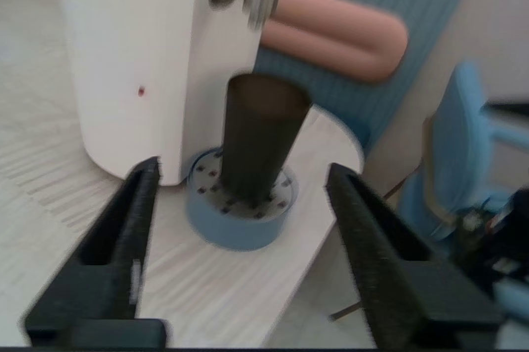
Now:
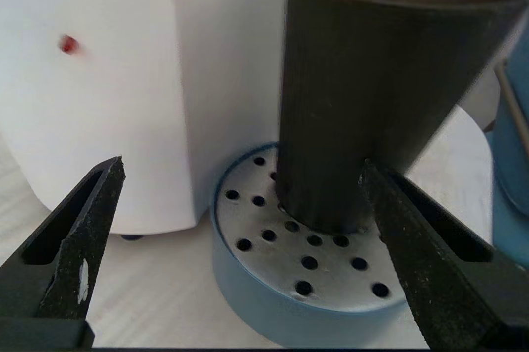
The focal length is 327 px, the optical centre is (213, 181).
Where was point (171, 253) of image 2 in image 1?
[163, 198]
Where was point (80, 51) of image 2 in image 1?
[146, 95]
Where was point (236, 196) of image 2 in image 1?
[202, 169]
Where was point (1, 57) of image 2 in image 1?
[108, 90]
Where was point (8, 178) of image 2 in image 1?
[68, 145]
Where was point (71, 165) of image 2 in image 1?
[124, 141]
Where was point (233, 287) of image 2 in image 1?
[194, 212]
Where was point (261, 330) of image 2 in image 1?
[204, 235]
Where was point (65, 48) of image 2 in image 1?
[140, 92]
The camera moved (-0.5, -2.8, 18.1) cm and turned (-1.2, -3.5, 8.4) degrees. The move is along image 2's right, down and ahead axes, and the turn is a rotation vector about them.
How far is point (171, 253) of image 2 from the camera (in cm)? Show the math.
Match in image 1: (163, 198)
Lens distortion: small
With the camera's turn undone = (163, 198) rotated by (1.2, 3.5, -8.4) degrees = (186, 197)
Parallax in y = 197 - 253 = -56 px
Pixels from centre = 197 - 181 = 16 px
Depth = (focal length · move down - pixels from centre · move ahead) / parallax = (327 · (-2.8) - 16 · 18.1) / (-56) = (-915.6 - 289.6) / (-56) = -1205.2 / (-56) = 21.5 cm
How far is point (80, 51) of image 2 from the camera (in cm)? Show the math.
Match in image 1: (146, 95)
Lens distortion: small
With the camera's turn undone = (146, 95) rotated by (1.2, 3.5, -8.4) degrees = (154, 98)
Parallax in x = 154 - 80 = 74 px
Pixels from centre = 154 - 213 = -59 px
Depth = (focal length · move right - pixels from centre · move ahead) / parallax = (327 · (-0.5) - (-59) · 18.1) / 74 = (-163.5 - (-1067.9)) / 74 = 904.4 / 74 = 12.2 cm
